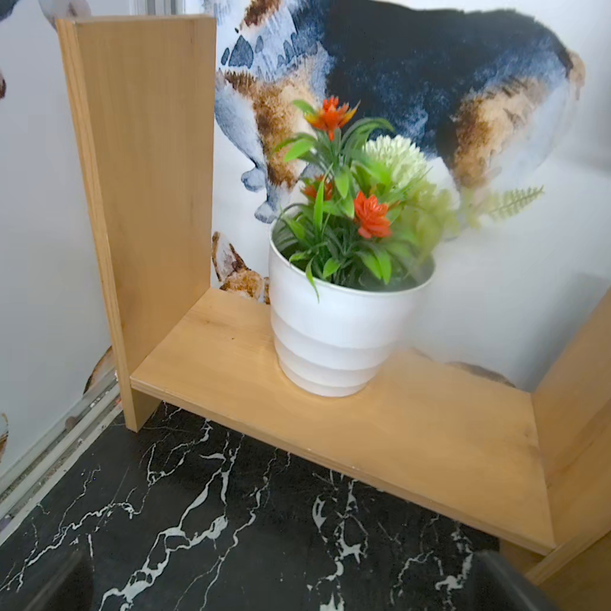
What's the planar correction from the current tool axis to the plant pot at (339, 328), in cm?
You'd move 4.1 cm to the right and 2.8 cm down.
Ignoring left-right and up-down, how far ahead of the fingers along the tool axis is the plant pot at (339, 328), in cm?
19.5 cm ahead.
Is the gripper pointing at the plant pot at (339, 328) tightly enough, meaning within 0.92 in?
No
